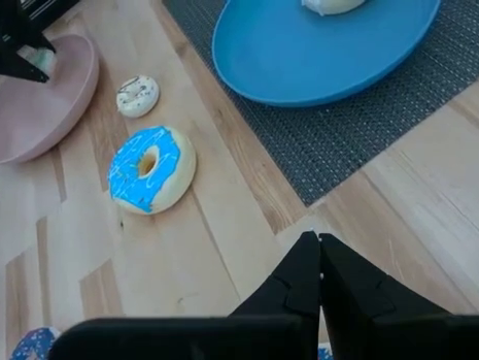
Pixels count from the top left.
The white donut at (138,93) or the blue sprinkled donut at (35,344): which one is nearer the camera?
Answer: The blue sprinkled donut
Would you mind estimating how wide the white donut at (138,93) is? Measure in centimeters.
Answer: 4.9 cm
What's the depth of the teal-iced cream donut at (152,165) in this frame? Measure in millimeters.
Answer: 300 mm
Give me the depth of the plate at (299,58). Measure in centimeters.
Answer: 30.0 cm
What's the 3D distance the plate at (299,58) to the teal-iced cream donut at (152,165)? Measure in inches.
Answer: 6.4 in
